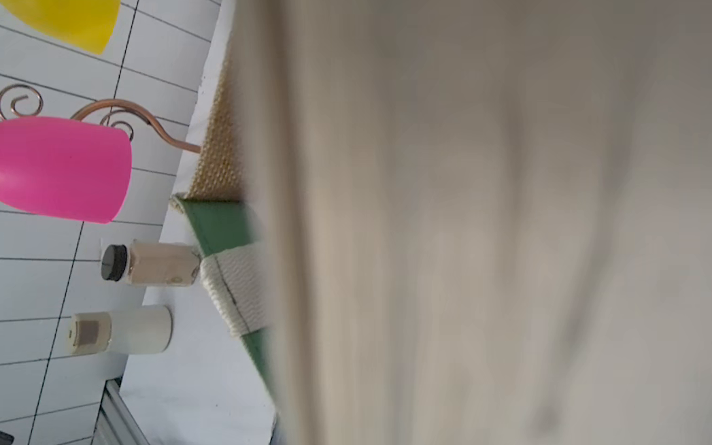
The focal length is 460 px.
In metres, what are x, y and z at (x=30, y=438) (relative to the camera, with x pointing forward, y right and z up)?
(0.800, -0.481, -0.300)

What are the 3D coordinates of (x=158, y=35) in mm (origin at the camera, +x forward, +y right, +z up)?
(746, -301, 276)

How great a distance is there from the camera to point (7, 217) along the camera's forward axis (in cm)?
69.5

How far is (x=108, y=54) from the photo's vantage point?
714mm

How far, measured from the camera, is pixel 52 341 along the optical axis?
30.65 inches

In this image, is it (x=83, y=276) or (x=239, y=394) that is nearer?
(x=239, y=394)

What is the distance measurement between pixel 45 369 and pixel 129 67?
0.44 metres

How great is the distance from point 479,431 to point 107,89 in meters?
0.78

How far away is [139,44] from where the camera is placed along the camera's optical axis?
735 mm

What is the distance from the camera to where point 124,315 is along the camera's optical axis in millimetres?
690

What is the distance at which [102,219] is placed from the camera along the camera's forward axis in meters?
0.45

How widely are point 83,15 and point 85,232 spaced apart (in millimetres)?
352

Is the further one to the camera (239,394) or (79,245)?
(79,245)

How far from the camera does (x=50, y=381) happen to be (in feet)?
2.61

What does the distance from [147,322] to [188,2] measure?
1.523ft

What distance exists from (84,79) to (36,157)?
1.173 feet

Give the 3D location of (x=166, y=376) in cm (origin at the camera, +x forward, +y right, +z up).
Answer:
(70.5, -25.6, -19.7)

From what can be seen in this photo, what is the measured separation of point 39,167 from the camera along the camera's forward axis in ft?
1.33

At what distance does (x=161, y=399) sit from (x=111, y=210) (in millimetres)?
360

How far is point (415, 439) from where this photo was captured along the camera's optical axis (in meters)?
0.12
